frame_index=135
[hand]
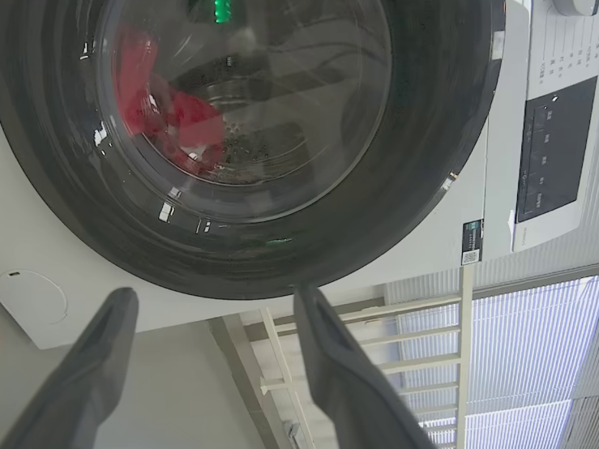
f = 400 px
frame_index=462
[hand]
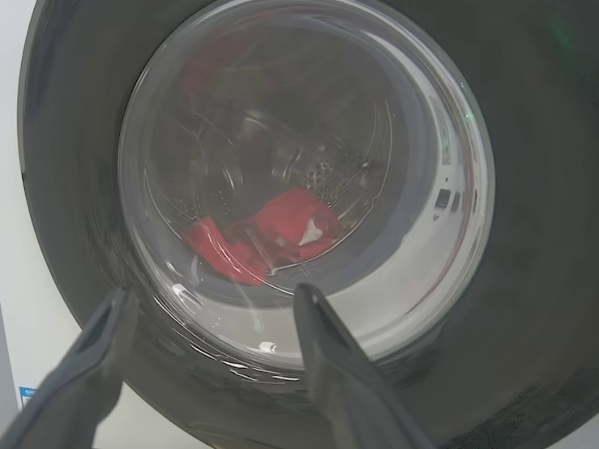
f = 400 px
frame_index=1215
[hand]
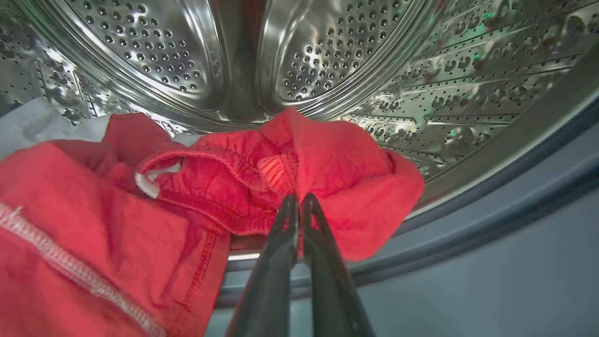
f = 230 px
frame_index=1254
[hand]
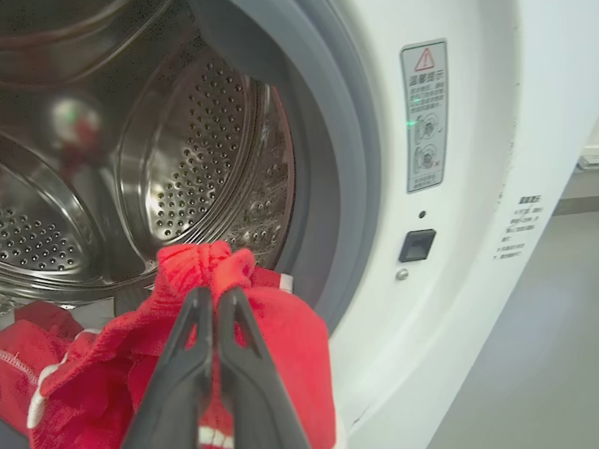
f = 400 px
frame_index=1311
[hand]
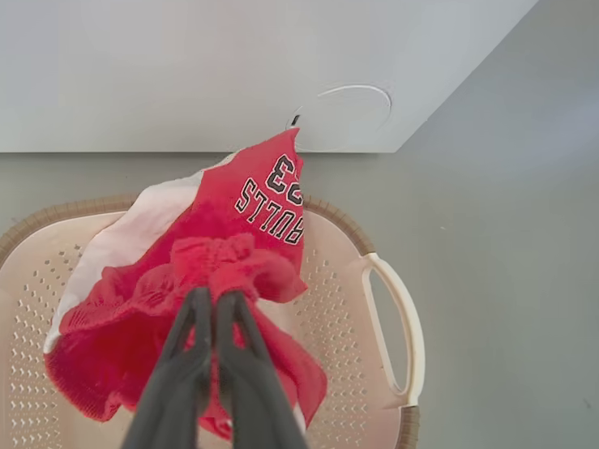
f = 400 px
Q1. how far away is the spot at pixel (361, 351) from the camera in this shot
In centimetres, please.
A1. Around 30 cm.

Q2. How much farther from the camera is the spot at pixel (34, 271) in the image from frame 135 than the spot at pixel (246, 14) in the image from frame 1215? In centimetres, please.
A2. 22 cm.

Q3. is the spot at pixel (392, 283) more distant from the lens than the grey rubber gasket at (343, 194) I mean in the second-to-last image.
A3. Yes.

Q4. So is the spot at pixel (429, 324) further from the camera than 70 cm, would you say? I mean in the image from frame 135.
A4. Yes.

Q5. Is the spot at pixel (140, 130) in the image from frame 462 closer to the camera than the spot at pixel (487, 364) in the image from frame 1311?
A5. Yes.

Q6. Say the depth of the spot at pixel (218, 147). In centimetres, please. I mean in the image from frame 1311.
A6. Around 42 cm.

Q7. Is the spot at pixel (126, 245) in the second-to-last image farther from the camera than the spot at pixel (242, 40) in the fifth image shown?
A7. Yes.

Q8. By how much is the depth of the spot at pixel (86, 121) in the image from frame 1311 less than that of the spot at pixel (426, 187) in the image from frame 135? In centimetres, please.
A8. 10 cm.

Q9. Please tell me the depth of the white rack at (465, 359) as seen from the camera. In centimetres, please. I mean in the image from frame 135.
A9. Around 163 cm.

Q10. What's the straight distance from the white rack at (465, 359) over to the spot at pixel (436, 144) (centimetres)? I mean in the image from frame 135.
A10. Around 142 cm.

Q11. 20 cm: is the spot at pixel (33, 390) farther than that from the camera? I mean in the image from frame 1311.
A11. Yes.

